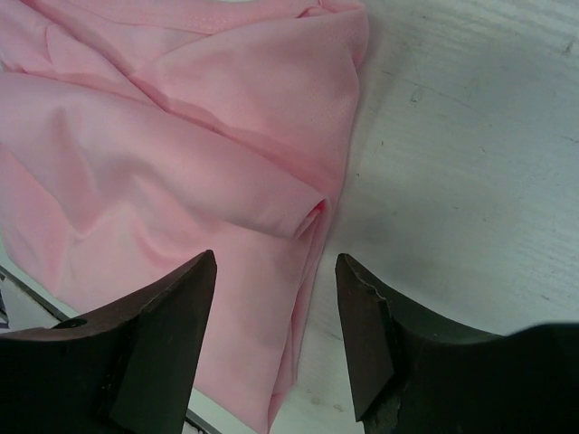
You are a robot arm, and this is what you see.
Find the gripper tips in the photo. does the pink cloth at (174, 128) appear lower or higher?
higher
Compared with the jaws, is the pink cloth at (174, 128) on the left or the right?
left
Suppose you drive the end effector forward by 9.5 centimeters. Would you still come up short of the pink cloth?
no
